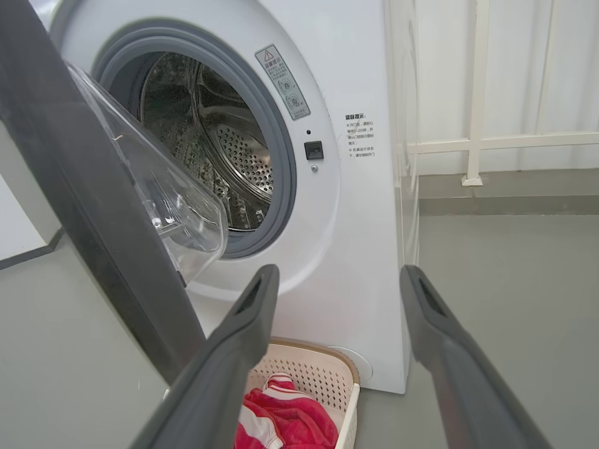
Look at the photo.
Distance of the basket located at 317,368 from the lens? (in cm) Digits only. 53.7
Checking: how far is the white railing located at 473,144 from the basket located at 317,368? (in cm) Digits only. 104.6
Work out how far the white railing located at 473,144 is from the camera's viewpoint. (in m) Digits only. 1.139
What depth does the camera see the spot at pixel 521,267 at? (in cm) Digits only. 79.5
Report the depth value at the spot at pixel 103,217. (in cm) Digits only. 18.8
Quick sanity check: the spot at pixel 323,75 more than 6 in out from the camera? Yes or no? yes
